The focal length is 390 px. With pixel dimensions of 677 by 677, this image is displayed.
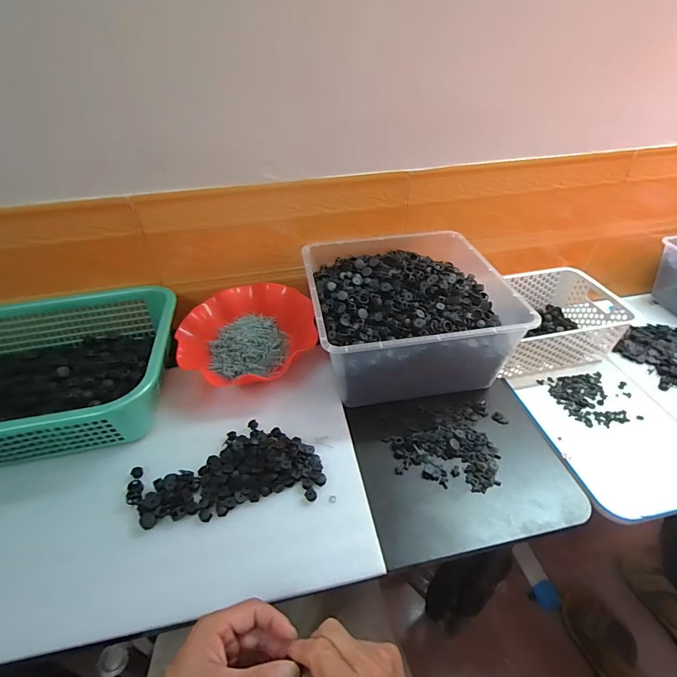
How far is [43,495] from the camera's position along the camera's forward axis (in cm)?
50.2

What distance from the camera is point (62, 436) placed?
1.675 feet

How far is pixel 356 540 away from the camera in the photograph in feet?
1.436

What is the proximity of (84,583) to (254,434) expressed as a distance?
240 mm

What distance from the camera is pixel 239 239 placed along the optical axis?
710mm

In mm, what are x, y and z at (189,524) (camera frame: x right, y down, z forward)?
(-176, 219, 460)

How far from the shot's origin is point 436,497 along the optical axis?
487 millimetres

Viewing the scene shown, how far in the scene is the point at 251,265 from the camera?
75.3 centimetres

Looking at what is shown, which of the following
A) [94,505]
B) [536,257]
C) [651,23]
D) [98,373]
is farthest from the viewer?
[536,257]

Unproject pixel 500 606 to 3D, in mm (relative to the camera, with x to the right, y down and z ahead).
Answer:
(442, 731, 1063)

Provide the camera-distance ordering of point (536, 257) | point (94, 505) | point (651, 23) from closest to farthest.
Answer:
point (94, 505), point (651, 23), point (536, 257)

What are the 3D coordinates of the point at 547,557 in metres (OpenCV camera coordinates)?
(0.573, 0.600, 1.068)

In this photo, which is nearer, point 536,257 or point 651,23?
point 651,23

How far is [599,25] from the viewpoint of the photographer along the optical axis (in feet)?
2.044

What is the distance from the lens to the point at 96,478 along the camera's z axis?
50.8 centimetres

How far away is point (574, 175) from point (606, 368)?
38.7 centimetres

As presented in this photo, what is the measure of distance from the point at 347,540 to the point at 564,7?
2.753 ft

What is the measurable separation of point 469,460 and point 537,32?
681 millimetres

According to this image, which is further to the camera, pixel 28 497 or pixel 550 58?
pixel 550 58

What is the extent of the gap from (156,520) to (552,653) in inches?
42.80

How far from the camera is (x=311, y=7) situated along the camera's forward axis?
21.60 inches

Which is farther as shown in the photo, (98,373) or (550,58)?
(550,58)

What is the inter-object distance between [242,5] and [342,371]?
48.9 cm
